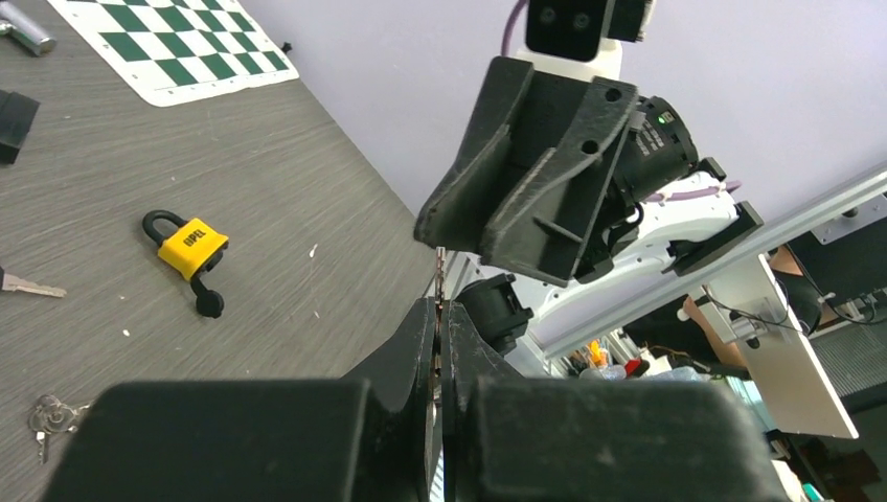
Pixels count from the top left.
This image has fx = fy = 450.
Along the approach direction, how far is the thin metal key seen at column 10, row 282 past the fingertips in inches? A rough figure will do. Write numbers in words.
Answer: Three inches.
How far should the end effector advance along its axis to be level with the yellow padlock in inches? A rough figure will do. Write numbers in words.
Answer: Six inches.
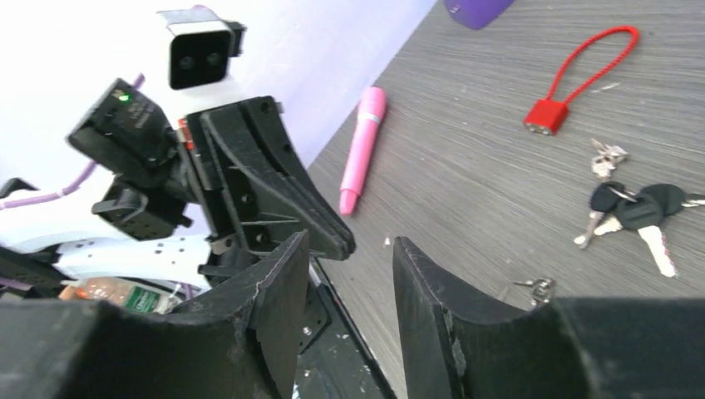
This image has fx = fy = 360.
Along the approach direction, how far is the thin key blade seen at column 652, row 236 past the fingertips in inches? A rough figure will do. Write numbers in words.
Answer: Three inches.
